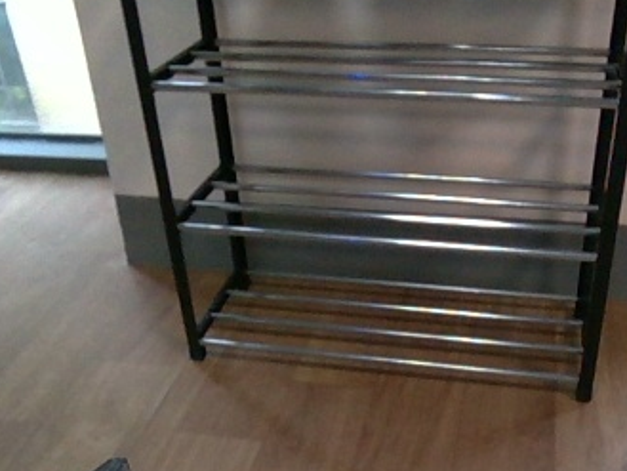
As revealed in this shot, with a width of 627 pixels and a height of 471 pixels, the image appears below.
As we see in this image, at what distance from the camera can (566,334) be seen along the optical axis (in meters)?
0.985

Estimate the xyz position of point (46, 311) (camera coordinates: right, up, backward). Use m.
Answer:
(-0.394, -0.116, -1.163)

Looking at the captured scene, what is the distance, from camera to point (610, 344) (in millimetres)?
971

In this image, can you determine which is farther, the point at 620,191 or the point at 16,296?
the point at 16,296

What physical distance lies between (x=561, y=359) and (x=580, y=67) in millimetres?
361

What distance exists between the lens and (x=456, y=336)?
988mm

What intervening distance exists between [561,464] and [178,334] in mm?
553

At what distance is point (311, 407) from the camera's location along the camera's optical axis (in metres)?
0.921

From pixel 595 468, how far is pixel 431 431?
189mm

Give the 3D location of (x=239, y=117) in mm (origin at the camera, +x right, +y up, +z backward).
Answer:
(-98, 157, -1063)

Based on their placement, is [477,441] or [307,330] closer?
[477,441]

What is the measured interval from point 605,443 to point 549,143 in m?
0.381

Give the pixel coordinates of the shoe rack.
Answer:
[397, 212]

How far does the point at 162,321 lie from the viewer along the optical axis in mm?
1112

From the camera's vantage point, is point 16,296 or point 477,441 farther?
point 16,296

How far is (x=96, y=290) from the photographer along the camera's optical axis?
47.34 inches

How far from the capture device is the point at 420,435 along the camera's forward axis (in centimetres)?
85.8

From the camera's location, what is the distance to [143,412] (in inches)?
37.10
